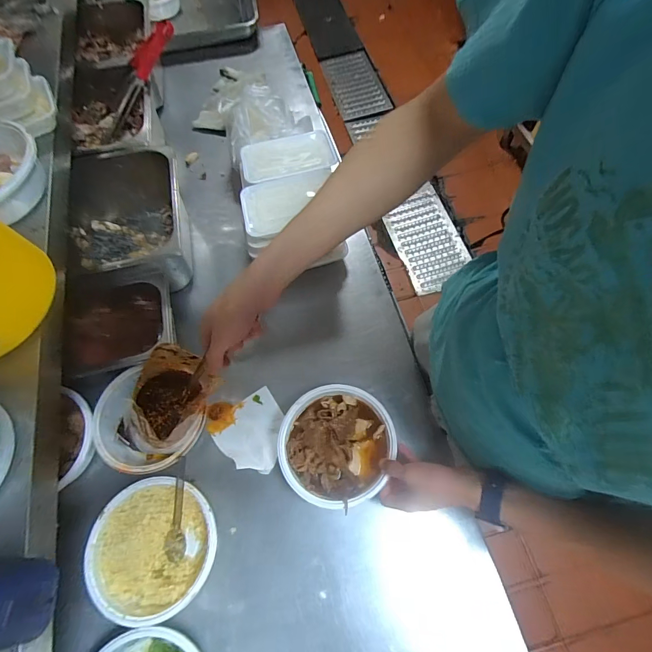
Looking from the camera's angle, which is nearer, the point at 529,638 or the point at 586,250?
the point at 586,250

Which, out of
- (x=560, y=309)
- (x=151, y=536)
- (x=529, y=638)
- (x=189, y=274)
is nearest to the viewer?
(x=560, y=309)

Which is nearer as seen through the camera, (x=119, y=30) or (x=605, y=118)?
(x=605, y=118)

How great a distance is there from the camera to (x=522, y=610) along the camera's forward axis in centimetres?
117.0

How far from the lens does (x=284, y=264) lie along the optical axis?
1.350 feet

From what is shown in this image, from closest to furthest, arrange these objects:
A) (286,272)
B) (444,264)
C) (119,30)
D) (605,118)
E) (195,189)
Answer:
(605,118)
(286,272)
(195,189)
(119,30)
(444,264)

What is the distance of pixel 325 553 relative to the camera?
0.548 meters

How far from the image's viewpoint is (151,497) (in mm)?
541

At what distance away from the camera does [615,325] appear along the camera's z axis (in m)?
0.245

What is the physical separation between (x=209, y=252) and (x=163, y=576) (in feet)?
1.843

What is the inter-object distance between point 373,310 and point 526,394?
406 millimetres

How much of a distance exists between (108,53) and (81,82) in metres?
0.218

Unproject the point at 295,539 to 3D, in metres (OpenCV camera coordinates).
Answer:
(-0.045, 0.316, 0.558)

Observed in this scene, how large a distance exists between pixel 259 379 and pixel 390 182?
0.396 m

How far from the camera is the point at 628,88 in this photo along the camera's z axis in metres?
0.210

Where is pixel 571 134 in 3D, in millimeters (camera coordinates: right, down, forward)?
(166, -130, 255)

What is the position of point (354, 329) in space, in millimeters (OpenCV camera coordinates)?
(53, 7, 692)

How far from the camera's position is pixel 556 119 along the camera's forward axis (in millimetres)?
271

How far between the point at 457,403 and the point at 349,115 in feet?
6.851

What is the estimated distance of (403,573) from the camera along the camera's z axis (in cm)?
53.9

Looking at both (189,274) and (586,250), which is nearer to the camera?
(586,250)

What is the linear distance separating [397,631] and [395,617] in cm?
1.5

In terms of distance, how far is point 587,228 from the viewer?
24.7 cm
